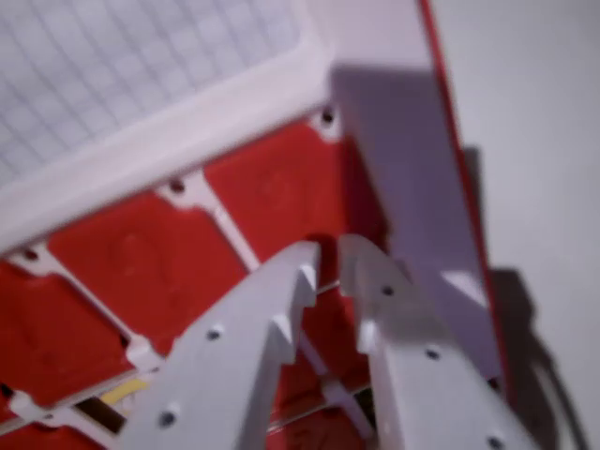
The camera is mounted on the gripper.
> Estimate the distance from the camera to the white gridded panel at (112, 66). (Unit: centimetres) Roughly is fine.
around 5 centimeters
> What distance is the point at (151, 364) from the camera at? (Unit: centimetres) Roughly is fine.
around 7 centimeters
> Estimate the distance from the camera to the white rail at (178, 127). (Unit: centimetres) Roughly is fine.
around 6 centimeters
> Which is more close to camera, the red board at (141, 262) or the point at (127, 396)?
the red board at (141, 262)
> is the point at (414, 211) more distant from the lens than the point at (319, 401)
no
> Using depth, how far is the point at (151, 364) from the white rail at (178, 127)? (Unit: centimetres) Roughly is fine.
around 5 centimeters
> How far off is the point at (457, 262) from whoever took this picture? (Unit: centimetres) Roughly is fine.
around 8 centimeters
